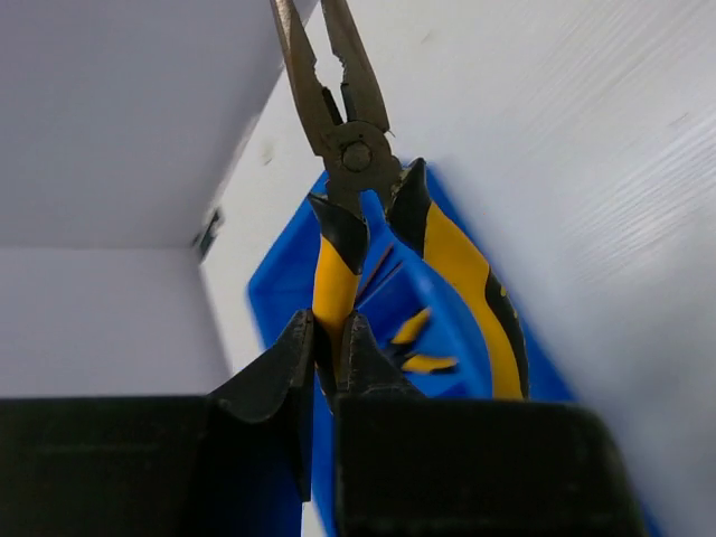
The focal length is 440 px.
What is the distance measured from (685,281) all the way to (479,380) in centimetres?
12.0

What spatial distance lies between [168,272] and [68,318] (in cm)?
16.9

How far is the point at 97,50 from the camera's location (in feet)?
1.501

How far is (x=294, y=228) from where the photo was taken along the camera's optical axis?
35.8cm

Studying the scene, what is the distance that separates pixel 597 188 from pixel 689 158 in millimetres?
45

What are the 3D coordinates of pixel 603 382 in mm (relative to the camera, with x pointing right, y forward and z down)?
(151, 259, 65)

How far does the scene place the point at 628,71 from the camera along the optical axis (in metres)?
0.245

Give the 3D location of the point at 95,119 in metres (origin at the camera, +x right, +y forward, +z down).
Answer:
(-0.303, 0.518, -0.183)

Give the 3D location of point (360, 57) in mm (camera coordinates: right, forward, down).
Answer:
(3, 112, -55)

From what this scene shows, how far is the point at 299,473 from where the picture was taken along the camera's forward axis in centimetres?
7.8

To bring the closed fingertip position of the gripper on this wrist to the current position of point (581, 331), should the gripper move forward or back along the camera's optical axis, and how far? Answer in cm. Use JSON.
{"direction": "forward", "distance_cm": 11.9}

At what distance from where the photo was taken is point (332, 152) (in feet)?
0.389

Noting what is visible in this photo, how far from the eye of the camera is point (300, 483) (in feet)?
0.263

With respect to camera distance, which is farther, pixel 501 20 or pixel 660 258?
pixel 501 20

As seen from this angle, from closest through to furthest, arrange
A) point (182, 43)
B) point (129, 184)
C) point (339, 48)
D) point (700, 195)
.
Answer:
point (339, 48) → point (700, 195) → point (182, 43) → point (129, 184)

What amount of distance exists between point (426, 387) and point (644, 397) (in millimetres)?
154

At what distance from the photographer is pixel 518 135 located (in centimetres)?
29.7

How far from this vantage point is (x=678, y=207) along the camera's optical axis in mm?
229

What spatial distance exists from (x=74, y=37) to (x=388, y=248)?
1.256ft

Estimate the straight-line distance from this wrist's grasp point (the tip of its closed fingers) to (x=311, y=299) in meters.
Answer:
0.308

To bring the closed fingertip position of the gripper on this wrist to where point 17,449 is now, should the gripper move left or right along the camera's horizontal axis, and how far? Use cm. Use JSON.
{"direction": "left", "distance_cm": 1.9}

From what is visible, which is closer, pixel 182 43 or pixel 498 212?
pixel 498 212

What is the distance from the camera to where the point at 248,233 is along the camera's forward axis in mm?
597

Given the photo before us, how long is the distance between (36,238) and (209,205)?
0.822 ft

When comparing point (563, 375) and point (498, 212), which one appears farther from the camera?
point (498, 212)

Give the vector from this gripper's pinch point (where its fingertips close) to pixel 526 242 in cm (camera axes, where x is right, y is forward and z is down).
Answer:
(12.4, 14.5, -3.7)

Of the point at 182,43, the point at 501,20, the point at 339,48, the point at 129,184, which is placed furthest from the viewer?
the point at 129,184
